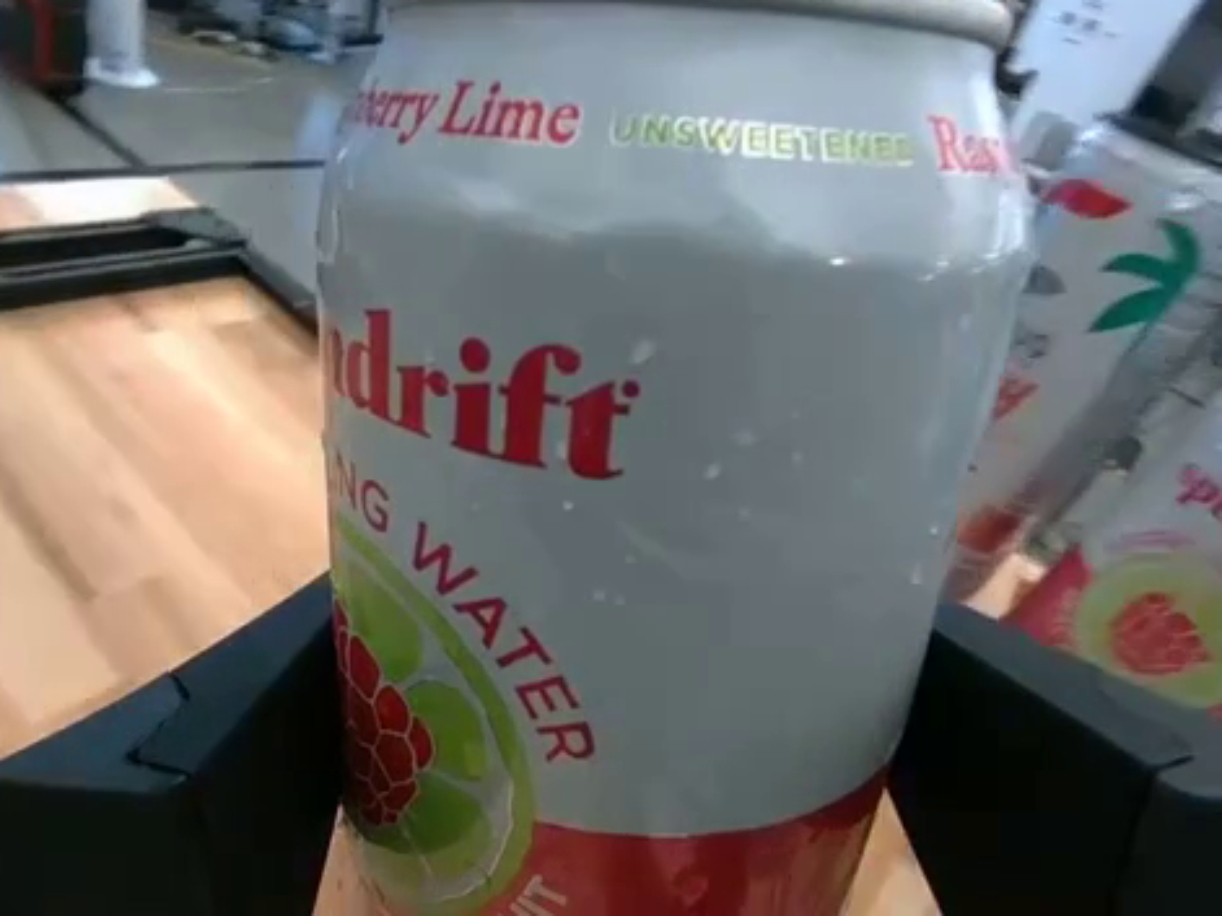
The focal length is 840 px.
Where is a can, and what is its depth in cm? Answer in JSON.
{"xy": [678, 206], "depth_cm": 5.6}
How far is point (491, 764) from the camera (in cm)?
7.2
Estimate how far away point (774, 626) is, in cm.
6.7
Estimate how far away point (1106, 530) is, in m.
0.230
